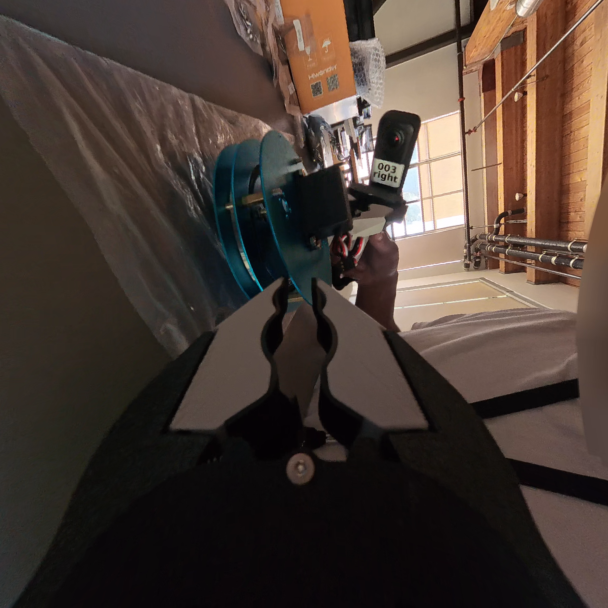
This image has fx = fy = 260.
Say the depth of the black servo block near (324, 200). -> approx. 170 millimetres
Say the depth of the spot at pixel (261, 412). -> approx. 69 millimetres
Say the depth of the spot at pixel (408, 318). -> approx. 4048 millimetres
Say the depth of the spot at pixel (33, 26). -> approx. 80 millimetres
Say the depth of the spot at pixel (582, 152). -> approx. 3251 millimetres
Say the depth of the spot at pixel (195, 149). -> approx. 148 millimetres
